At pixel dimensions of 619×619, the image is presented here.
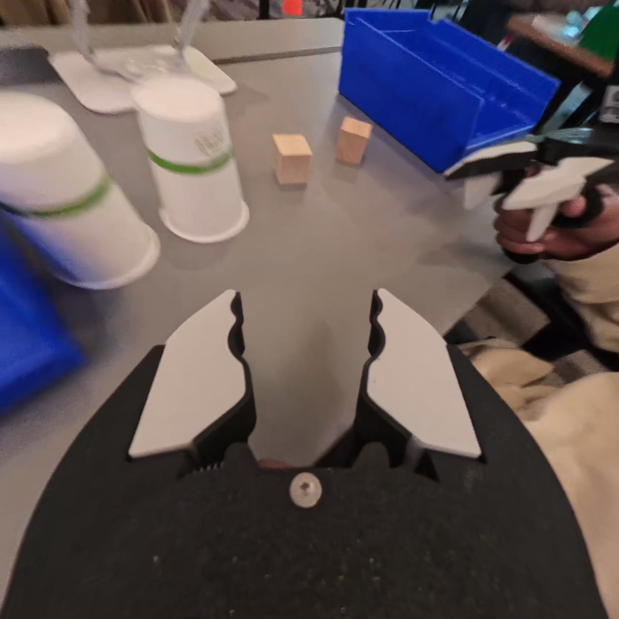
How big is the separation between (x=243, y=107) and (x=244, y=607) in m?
0.53

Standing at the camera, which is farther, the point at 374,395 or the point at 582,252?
the point at 582,252

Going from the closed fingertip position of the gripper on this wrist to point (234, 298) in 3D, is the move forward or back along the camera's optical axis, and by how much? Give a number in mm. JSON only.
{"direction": "back", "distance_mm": 28}

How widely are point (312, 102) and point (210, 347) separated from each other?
0.53 meters

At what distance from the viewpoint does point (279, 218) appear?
0.31 metres

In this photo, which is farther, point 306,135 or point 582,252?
point 306,135

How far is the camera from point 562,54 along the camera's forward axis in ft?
3.65

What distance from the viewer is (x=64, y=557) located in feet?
0.14

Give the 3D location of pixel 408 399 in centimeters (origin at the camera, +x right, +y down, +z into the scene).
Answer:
(2.7, 2.4, 7.1)

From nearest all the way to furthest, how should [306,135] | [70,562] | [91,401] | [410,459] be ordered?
[70,562] < [410,459] < [91,401] < [306,135]

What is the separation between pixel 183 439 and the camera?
2.41 inches

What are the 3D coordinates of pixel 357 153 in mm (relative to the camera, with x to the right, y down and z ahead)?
(68, -223, 371)

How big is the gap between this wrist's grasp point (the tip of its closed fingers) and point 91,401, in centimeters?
18.1

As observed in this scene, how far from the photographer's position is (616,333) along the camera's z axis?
0.32 metres

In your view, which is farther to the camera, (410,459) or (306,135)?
(306,135)

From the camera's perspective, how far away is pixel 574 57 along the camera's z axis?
3.544 feet

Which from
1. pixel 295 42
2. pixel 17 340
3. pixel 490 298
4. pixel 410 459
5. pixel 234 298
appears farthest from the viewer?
pixel 490 298

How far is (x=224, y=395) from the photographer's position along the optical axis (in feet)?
0.23

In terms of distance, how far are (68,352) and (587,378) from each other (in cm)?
44.9

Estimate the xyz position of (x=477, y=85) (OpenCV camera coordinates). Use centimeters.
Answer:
(30.3, -40.5, 47.0)

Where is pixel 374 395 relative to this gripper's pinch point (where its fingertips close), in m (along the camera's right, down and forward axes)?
(0.019, 0.033, -0.071)

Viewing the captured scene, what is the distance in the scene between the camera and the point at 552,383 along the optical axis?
1.174 ft

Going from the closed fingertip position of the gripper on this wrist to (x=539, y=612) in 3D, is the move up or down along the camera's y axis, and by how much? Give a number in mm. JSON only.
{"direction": "down", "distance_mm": 52}

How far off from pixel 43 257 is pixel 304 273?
0.24 metres

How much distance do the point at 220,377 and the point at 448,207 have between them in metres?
0.41

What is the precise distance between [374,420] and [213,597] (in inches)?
1.81

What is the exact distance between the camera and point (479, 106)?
31.9 centimetres
